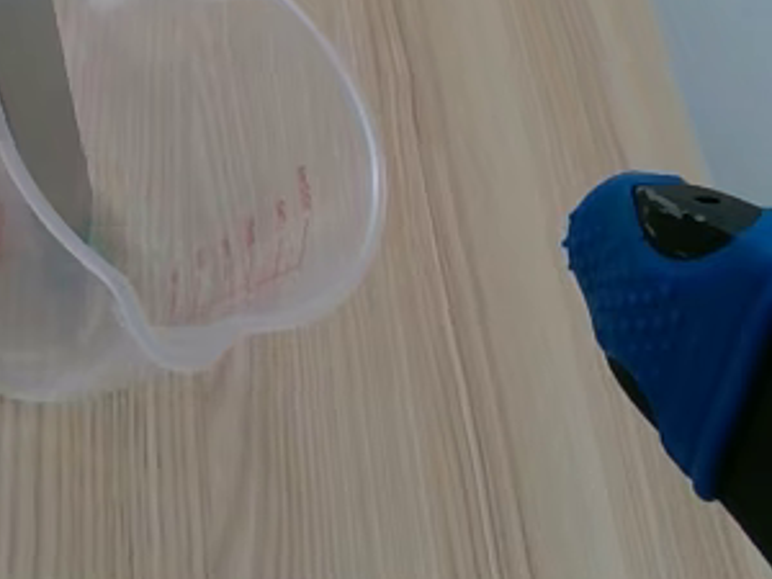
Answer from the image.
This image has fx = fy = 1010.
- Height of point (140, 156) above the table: 0.0 cm
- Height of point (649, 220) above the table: 17.6 cm
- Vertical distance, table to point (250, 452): 0.0 cm
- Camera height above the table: 22.6 cm
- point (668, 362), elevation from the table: 17.3 cm
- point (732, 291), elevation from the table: 18.3 cm
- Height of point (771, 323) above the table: 18.6 cm
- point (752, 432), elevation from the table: 17.9 cm
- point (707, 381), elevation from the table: 17.6 cm
